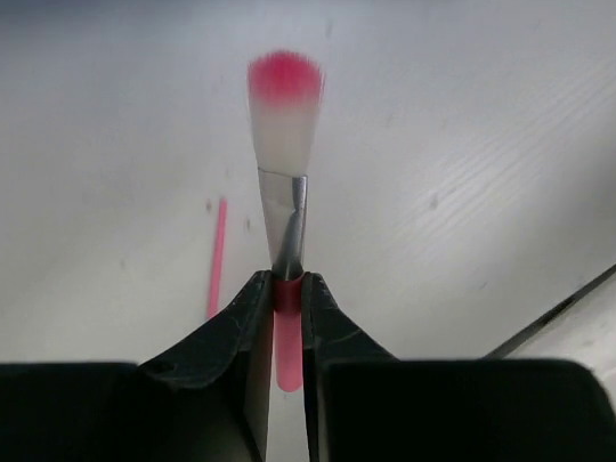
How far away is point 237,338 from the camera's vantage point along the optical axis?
0.293 ft

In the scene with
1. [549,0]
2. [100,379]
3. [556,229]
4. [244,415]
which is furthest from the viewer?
[556,229]

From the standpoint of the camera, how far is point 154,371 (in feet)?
0.229

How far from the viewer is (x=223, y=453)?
0.061 m

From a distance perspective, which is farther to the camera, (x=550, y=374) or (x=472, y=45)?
(x=472, y=45)

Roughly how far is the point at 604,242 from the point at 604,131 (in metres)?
0.071

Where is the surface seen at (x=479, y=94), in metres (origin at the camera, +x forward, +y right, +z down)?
(0.255, 0.098, -0.078)

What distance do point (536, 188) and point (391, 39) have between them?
4.99 inches

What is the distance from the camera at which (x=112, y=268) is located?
0.282m

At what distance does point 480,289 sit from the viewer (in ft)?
0.965

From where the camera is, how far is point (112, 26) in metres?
0.239

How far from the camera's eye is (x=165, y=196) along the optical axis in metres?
0.269

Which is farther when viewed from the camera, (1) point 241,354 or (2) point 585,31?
(2) point 585,31

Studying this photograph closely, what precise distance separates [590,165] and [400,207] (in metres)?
0.117

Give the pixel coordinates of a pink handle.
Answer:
[289,346]

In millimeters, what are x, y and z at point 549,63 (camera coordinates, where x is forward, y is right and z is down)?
(251, 136, -94)

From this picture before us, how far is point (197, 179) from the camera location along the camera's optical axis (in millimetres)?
266

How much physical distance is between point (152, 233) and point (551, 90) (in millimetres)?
251
